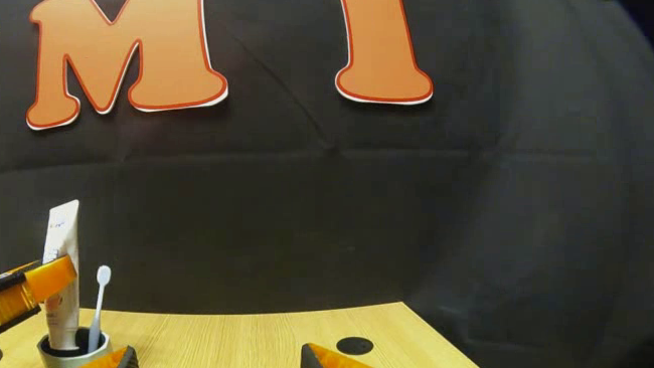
What's the distance to the point at <325, 285> from the camera position in millimetres? A rough figure will do. Say it as you would aloud.
Five hundred forty-five millimetres.

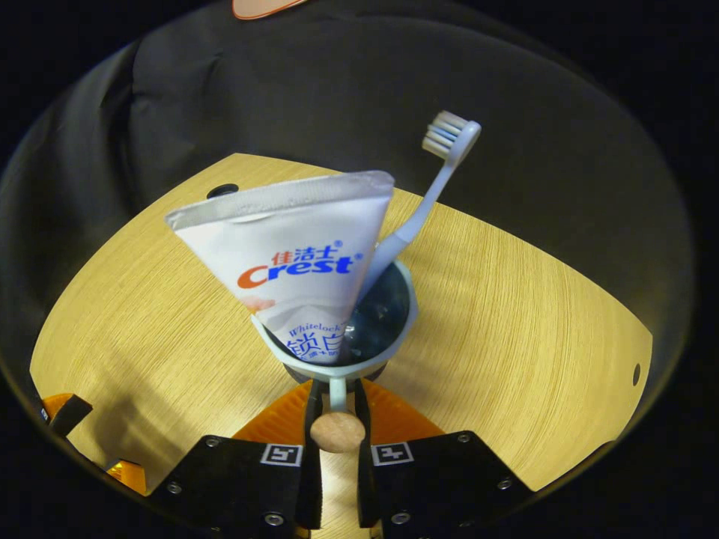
What's the distance to the toothpaste at <290, 262> from the camera position in millimetres? A rough figure will do. Say it as you would aloud.
Sixty-two millimetres.

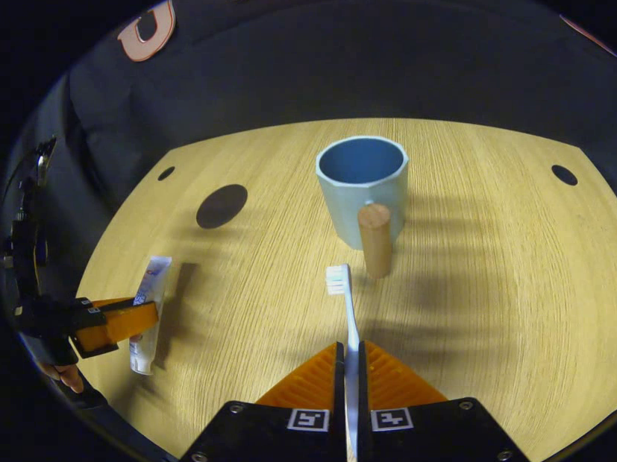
What's the distance to the toothbrush at <353, 332> from the camera position in millimetres? A rough figure will do. Say it as you would aloud.
One hundred forty-three millimetres.

